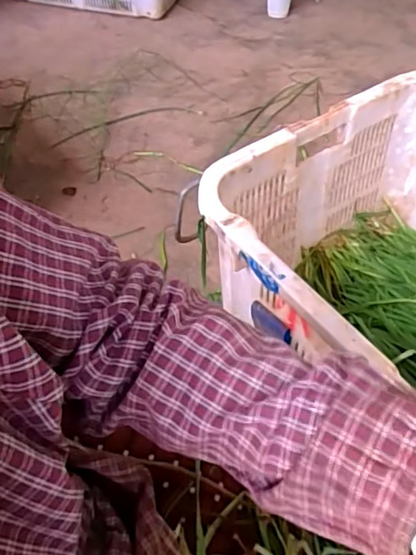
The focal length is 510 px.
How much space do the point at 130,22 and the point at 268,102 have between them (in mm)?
577

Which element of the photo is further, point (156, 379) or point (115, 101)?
point (115, 101)

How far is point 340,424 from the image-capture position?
0.844 feet

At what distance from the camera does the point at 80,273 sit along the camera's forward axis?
31.2cm

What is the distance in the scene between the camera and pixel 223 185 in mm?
620

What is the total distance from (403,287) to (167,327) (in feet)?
1.852

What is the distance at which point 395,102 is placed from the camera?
0.747m

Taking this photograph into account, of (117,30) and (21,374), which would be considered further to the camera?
(117,30)

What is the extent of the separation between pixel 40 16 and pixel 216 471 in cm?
156.6

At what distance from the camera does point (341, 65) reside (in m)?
1.414

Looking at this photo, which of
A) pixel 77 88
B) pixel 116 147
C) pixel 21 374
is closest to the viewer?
pixel 21 374

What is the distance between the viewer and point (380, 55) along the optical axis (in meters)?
1.454

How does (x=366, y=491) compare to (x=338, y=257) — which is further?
(x=338, y=257)

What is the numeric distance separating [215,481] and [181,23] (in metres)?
1.376

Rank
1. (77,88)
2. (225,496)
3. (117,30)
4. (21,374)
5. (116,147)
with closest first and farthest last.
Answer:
(21,374)
(225,496)
(116,147)
(77,88)
(117,30)

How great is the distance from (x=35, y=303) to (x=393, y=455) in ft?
0.634

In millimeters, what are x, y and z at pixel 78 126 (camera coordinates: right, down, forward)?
(-321, -376, 1218)

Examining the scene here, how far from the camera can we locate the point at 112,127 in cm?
120.9

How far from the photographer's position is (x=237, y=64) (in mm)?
1391

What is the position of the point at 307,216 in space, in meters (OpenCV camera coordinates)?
(0.158, -0.099, 0.799)

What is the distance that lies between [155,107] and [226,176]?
0.758 meters

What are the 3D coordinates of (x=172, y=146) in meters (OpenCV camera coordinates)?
(-0.086, -0.319, 1.195)

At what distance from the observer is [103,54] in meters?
1.385
